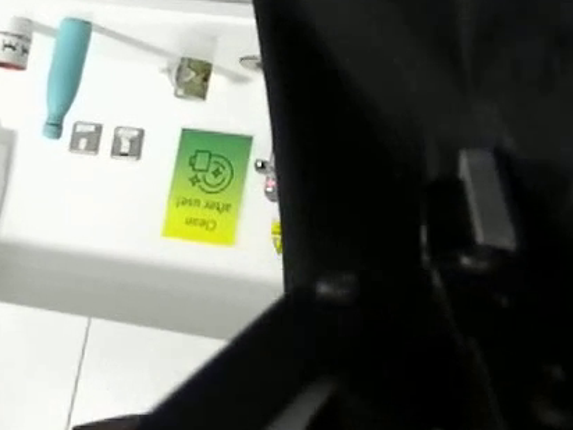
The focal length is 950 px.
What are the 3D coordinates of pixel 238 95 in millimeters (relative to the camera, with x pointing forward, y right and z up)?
(2517, -122, 317)

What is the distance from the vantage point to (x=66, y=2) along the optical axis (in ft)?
6.86

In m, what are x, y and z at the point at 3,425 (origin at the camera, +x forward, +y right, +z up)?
(2.351, -0.639, -0.473)

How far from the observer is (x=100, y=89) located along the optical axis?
8.653ft

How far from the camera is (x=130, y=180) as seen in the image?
8.487 feet

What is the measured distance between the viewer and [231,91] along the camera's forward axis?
2524 millimetres

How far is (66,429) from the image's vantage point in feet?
7.55

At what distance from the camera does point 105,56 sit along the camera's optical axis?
256.1 cm

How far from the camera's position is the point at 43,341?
7.668ft

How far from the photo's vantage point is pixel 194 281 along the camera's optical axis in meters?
2.51

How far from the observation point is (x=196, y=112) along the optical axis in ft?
8.36
